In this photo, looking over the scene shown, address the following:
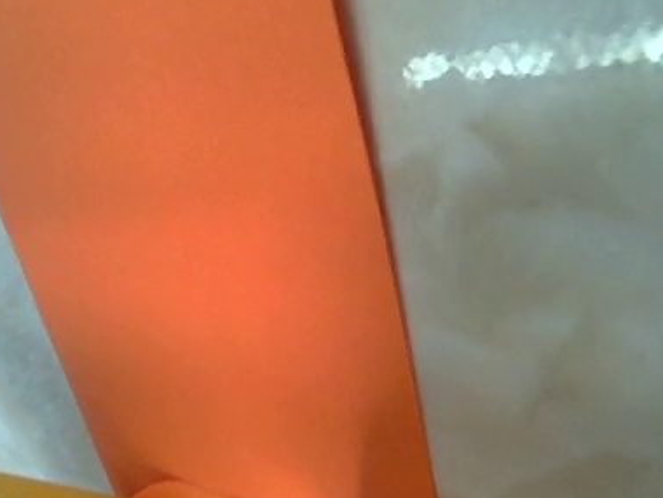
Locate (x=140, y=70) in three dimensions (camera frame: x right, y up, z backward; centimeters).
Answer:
(-2.5, 2.3, -9.1)

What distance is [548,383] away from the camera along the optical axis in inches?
2.52

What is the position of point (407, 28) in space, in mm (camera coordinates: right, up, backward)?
(7, 20, -63)

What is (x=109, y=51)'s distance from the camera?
9.4cm

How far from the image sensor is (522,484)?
70 mm

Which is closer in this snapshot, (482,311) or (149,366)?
(482,311)

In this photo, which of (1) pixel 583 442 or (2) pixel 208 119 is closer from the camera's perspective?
(1) pixel 583 442

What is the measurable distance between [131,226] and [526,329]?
2.55 inches

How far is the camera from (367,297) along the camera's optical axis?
76 millimetres

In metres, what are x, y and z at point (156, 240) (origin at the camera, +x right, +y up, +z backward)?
(-0.026, 0.001, -0.102)

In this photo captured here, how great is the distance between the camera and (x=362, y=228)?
74mm

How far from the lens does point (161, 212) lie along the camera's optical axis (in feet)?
0.323

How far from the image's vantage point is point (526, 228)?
0.061 metres

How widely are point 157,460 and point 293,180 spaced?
0.244ft

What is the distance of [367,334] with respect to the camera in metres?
0.078

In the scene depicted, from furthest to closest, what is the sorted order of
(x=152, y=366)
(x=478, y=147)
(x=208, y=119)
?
(x=152, y=366) > (x=208, y=119) > (x=478, y=147)

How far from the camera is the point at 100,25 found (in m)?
0.094

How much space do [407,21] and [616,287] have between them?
0.098 feet

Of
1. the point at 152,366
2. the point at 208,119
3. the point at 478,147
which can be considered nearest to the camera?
the point at 478,147

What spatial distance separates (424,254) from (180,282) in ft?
0.147

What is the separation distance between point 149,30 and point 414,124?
0.130 feet

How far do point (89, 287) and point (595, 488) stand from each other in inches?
3.62

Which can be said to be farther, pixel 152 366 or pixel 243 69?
pixel 152 366
